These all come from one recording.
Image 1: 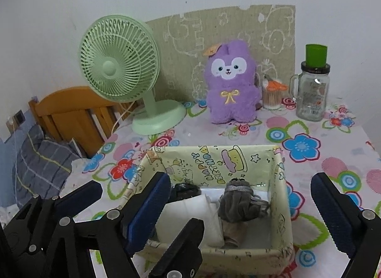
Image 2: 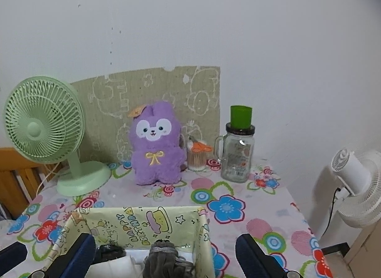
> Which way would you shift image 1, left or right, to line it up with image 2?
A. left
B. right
A
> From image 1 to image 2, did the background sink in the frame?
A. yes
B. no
A
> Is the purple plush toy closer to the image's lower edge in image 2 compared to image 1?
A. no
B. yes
B
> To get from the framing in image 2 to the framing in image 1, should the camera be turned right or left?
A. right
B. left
B
